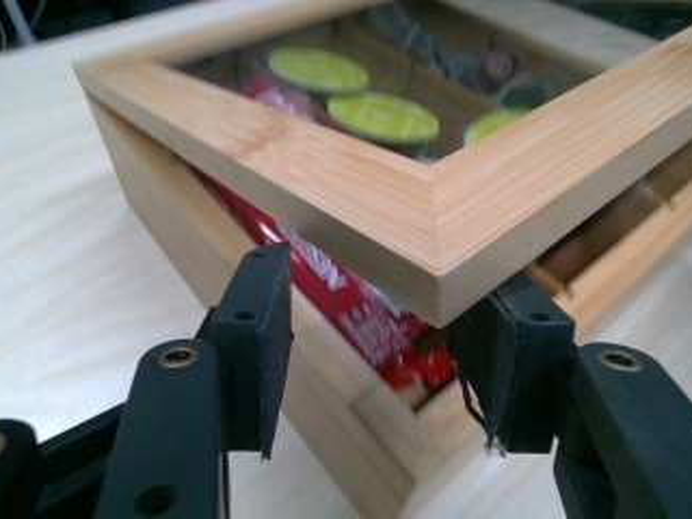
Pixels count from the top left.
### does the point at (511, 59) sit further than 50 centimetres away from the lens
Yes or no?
no

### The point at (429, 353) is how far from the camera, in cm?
14.9 centimetres

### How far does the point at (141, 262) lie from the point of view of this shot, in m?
0.250 metres

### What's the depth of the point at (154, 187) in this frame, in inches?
7.7 inches

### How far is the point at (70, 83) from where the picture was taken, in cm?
37.3 centimetres

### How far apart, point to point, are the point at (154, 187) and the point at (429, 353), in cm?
13.1 centimetres

